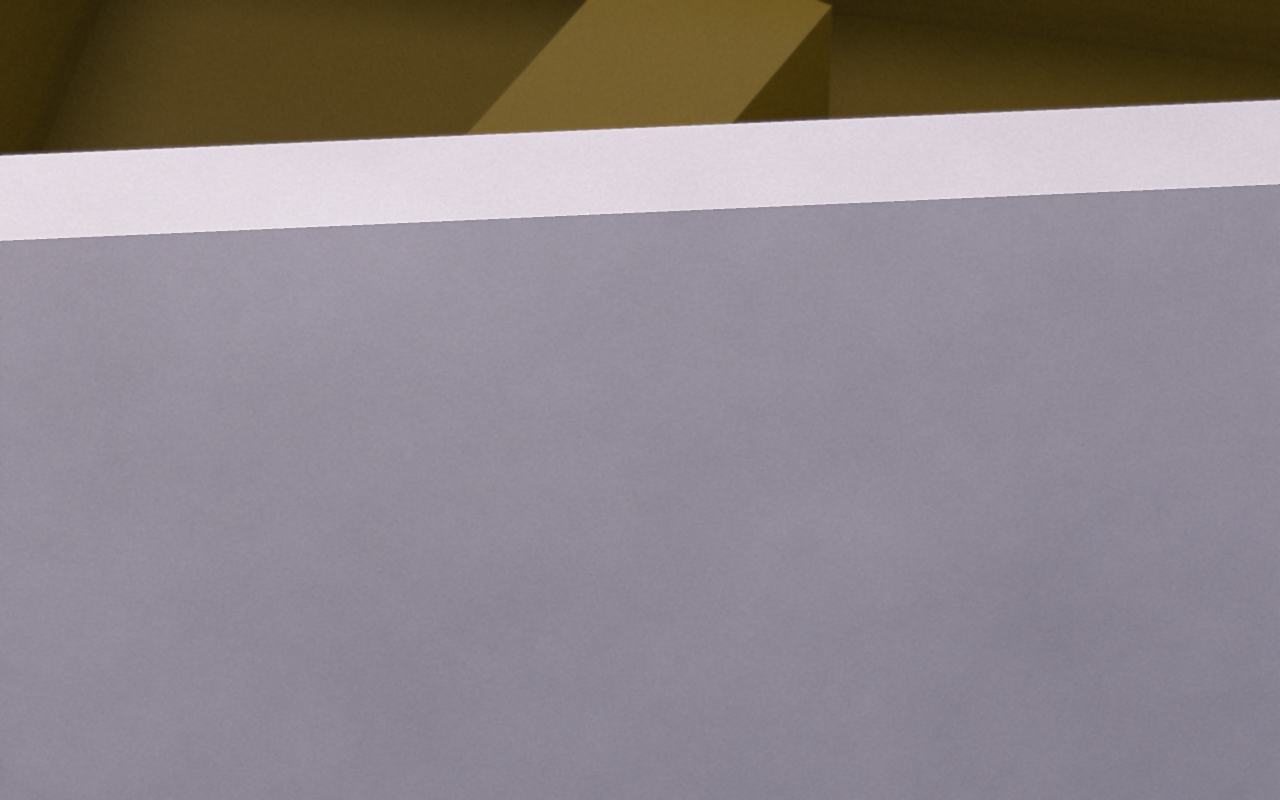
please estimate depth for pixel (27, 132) 1.71m
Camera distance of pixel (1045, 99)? 1.75m
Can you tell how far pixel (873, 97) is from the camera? 1.75m
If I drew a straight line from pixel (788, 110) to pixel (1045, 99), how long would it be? 0.10m
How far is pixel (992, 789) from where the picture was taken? 0.98m
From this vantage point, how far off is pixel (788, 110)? 1.69m
